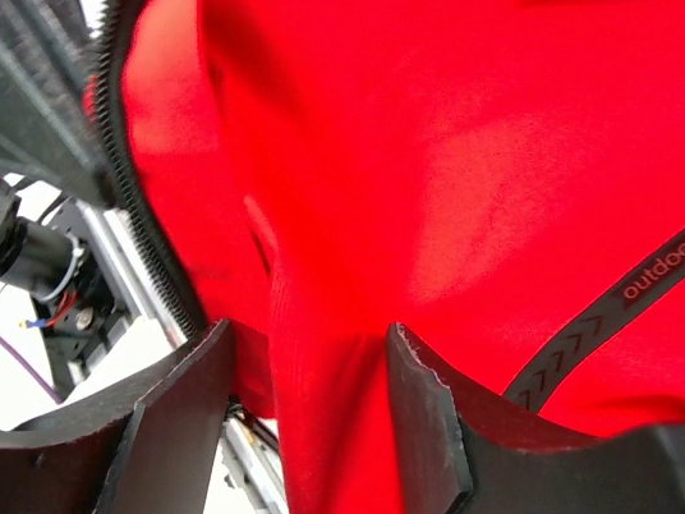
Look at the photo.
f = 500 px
(1) What's the range from the camera to the spot at pixel [635, 120]? Reply in plain English.
Solution: The depth is 16.6 cm.
(2) how far the spot at pixel [23, 106] from the spot at pixel [182, 200]
Reply in plain English.
Solution: Roughly 4.0 cm.
(3) Depth check: is the spot at pixel [182, 200] in front of the spot at pixel [240, 366] from the camera's point of view?
Solution: Yes.
(4) Report the depth value at the spot at pixel [92, 340]. Reply in plain English.
Solution: Estimated at 40.8 cm.
